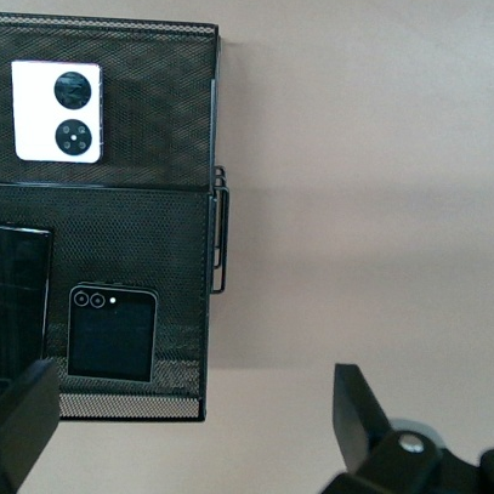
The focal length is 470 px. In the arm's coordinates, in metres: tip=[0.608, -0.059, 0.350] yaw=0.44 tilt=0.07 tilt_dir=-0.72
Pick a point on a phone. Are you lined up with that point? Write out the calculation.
Phone: at (5, 257)
Where the gripper would land: (207, 231)
Offset right in the image ≈ -0.168 m
Offset up in the image ≈ -0.023 m
Image right, in the arm's axes = (cos(yaw), sin(yaw)) = (cos(0.44), sin(0.44)) = (0.905, 0.426)
Image up, in the arm's axes = (-sin(yaw), cos(yaw)) = (-0.426, 0.905)
Move = offset right × image right + offset up × image up = -0.168 × (0.905, 0.426) + (-0.023) × (-0.426, 0.905) = (-0.142, -0.092) m
Goal = tip + move = (0.608, -0.059) + (-0.142, -0.092) = (0.466, -0.151) m
Distance to move = √((-0.142)² + (-0.092)²) = 0.169 m
Lined up (within 0.02 m)? 0.169 ≥ 0.02, so no
